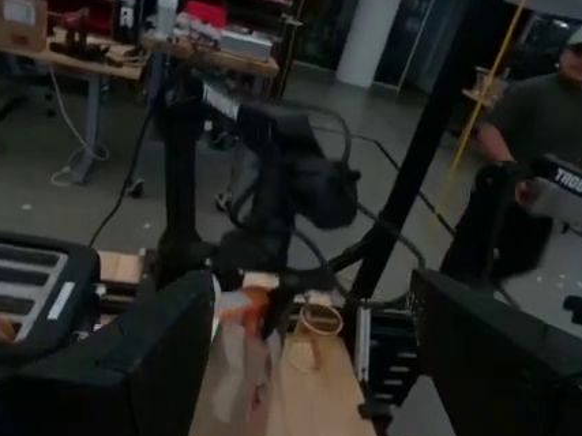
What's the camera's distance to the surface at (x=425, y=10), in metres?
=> 5.722
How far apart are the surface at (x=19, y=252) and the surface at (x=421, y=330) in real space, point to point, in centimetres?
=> 71.1
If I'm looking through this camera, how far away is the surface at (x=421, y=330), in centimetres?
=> 10.0
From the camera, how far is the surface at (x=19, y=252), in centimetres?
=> 65.6
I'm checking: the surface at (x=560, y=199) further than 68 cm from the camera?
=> No.
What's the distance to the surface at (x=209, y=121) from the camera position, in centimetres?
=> 71.7
